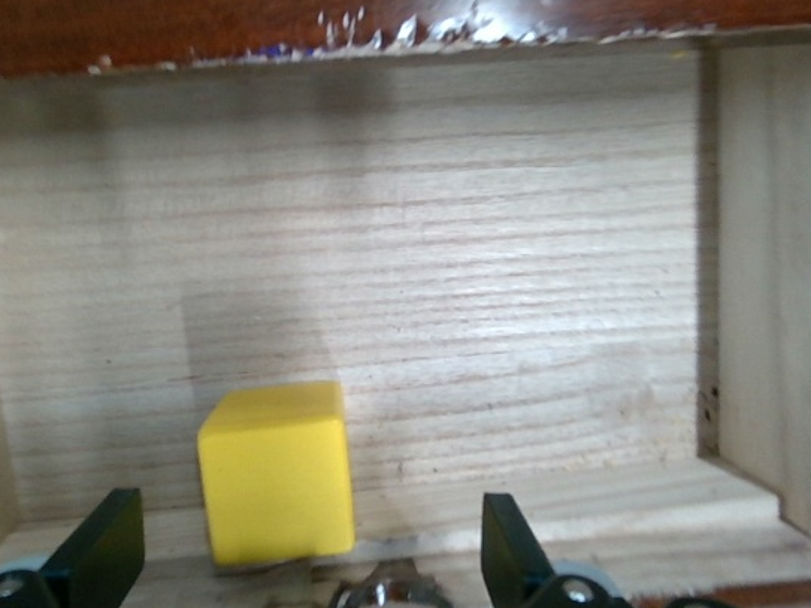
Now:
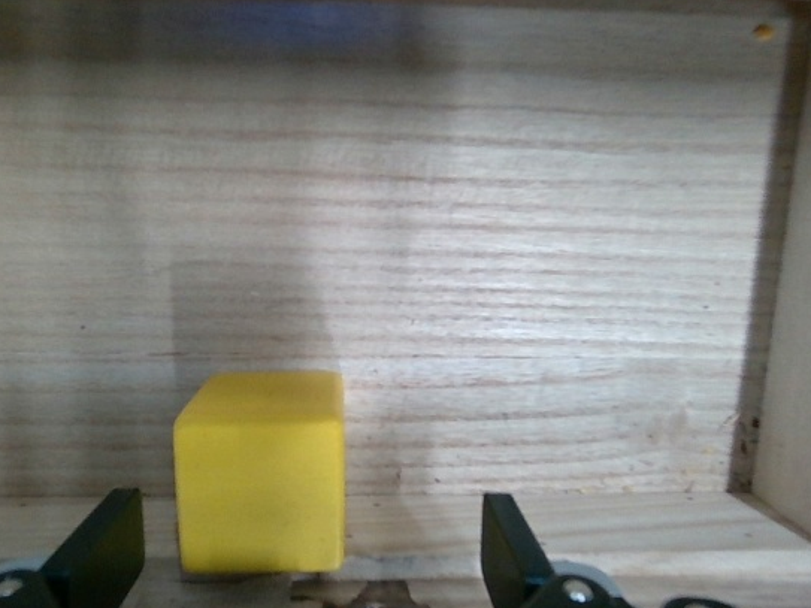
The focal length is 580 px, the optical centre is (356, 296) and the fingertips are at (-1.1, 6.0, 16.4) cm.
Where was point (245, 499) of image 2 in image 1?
[264, 496]
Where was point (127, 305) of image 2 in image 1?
[146, 338]
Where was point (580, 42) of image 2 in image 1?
[519, 74]
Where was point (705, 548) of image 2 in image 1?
[675, 505]
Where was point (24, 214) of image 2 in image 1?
[50, 267]
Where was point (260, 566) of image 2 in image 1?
[281, 554]
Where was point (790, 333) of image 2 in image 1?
[733, 309]
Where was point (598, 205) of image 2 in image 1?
[551, 212]
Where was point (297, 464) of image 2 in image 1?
[307, 461]
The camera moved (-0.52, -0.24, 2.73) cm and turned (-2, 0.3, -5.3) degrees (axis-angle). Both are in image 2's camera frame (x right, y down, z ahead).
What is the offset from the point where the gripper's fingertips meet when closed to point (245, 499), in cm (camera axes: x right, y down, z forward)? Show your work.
Same point in image 1: (264, 496)
Lens distortion: small
Without the rotation = (264, 496) rotated by (2, -0.3, 5.3) degrees = (245, 464)
Parallax in y = 464 − 499 = -35 px
Pixels from centre = 464 − 296 = 168 px
Depth = (focal length × move down − pixels from centre × move ahead) / parallax = (580 × (-0.24) − 168 × 2.73) / (-35) = (-139.2 − 458.64) / (-35) = -597.84 / (-35) = 17.1 cm
Right of the camera = (x − centre x) × depth / focal length = (245 − 356) × 17.1 / 580 = -3.3 cm
Down from the camera = (y − centre y) × depth / focal length = (499 − 296) × 17.1 / 580 = 6.0 cm
From the fingertips = (right, down, depth) − fingertips = (-3.3, 6.0, 17.1) − (-1.1, 6.0, 16.4) = (-2.2, 0.0, 0.7) cm
Is that point where the fingertips would close? maybe
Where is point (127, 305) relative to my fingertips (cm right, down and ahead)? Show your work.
Same point in image 1: (146, 338)
Lens distortion: small
Without the rotation = (146, 338) rotated by (2, -0.3, 5.3) degrees = (141, 298)
Parallax in x = 141 − 127 = 14 px
Pixels from centre = 141 − 356 = -215 px
Depth = (focal length × move right − pixels from centre × move ahead) / parallax = (580 × (-0.52) − (-215) × 2.73) / 14 = (-301.6 − (-586.95)) / 14 = 285.35 / 14 = 20.4 cm
Right of the camera = (x − centre x) × depth / focal length = (127 − 356) × 20.4 / 580 = -8.1 cm
Down from the camera = (y − centre y) × depth / focal length = (305 − 296) × 20.4 / 580 = 0.3 cm
From the fingertips = (right, down, depth) − fingertips = (-8.1, 0.3, 20.4) − (-1.1, 6.0, 16.4) = (-7.0, -5.7, 4.0) cm
Is that point where the fingertips would close? no
